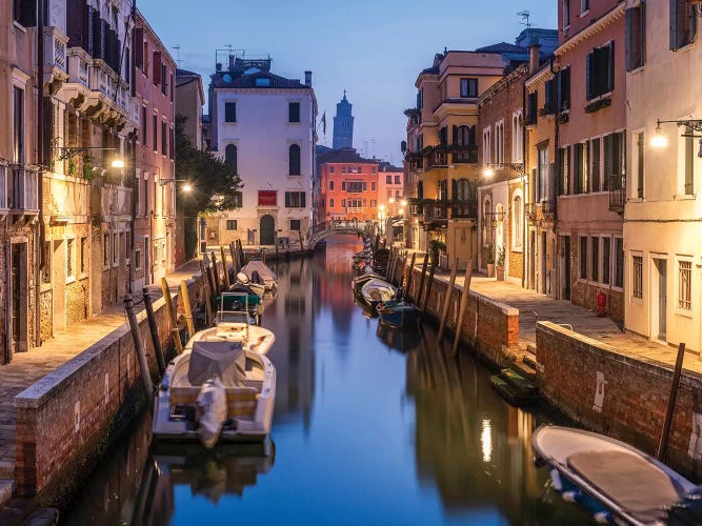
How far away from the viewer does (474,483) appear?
1143cm

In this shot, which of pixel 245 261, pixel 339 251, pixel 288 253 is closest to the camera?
pixel 245 261

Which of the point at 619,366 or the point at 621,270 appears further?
the point at 621,270

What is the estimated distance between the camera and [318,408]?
52.5ft

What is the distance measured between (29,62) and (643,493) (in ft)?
36.9

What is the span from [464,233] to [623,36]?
17974 mm

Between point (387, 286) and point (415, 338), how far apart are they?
6716 millimetres

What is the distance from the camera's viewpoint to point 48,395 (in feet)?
28.8

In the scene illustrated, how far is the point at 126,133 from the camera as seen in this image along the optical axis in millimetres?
23124

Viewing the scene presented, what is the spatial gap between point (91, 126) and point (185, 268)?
15728mm

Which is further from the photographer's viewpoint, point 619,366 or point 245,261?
point 245,261

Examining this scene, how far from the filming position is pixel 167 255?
1256 inches

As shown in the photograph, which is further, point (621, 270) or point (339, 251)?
point (339, 251)

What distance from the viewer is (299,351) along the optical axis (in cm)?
2270

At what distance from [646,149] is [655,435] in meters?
6.54

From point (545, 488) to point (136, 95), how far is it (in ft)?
56.9

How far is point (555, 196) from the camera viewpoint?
903 inches

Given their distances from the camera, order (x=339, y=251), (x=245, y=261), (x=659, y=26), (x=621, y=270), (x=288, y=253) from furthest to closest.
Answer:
1. (x=339, y=251)
2. (x=288, y=253)
3. (x=245, y=261)
4. (x=621, y=270)
5. (x=659, y=26)

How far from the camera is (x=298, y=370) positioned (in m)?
19.9

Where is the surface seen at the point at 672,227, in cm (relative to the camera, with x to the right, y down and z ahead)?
(488, -54, 1420)

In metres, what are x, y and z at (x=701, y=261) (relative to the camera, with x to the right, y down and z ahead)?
(4.99, -0.02, 13.30)

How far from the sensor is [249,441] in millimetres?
12359

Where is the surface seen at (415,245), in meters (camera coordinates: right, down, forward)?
(3.54, -0.96, 51.73)
